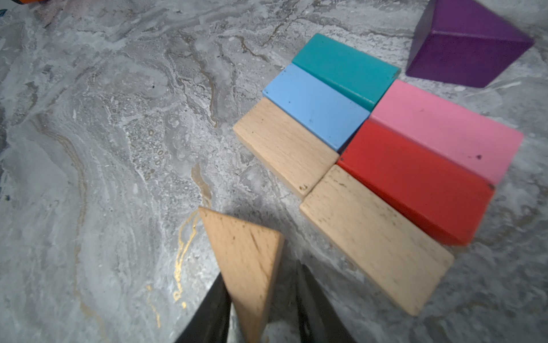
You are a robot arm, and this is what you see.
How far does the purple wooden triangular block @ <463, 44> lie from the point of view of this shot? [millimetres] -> About 104 millimetres.
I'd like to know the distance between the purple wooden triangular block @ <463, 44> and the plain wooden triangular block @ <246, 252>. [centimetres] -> It's about 15 centimetres.
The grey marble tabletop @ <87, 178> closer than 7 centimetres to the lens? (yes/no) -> no
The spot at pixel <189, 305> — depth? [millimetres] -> 98 millimetres, roughly.
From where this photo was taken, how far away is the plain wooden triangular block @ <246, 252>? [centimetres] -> 8 centimetres.
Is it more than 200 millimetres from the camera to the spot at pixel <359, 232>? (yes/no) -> no
